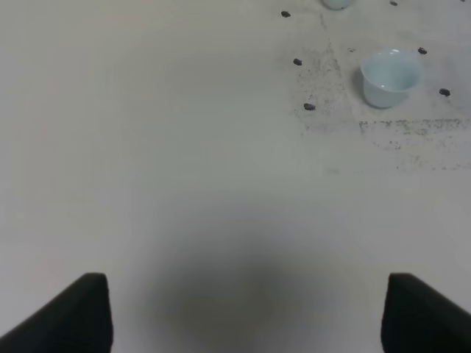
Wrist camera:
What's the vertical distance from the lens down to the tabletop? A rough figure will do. 33 centimetres.
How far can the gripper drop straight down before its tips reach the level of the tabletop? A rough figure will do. 21 centimetres.
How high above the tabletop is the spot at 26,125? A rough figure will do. 0 centimetres.
